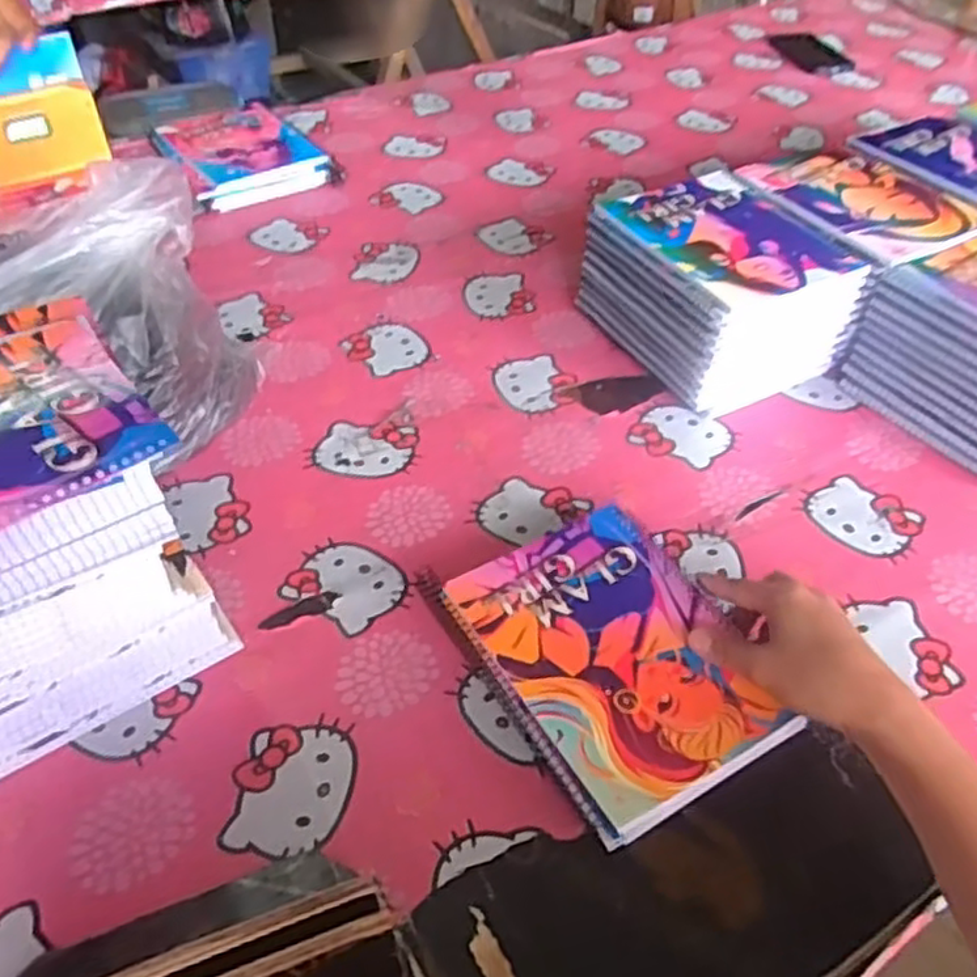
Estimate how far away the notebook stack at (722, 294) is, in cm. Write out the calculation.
Edges: (589, 211), (830, 366)
True size ~ 26.4 cm
Apparent size = sqrt((830 - 589)**2 + (366 - 211)**2) = 287 px
Focal length ~ 840 px
Depth = focal length * true size / apparent size = 840 * 26.4 / 287 = 77.3 cm
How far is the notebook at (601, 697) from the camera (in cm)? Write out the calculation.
Edges: (539, 538), (711, 790)
True size ~ 19.7 cm
Apparent size = sqrt((711 - 539)**2 + (790 - 538)**2) = 305 px
Depth = focal length * true size / apparent size = 840 * 19.7 / 305 = 54.3 cm
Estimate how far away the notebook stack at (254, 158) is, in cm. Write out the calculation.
Edges: (150, 137), (334, 170)
True size ~ 23.8 cm
Apparent size = sqrt((334 - 150)**2 + (170 - 137)**2) = 187 px
Depth = focal length * true size / apparent size = 840 * 23.8 / 187 = 106.9 cm
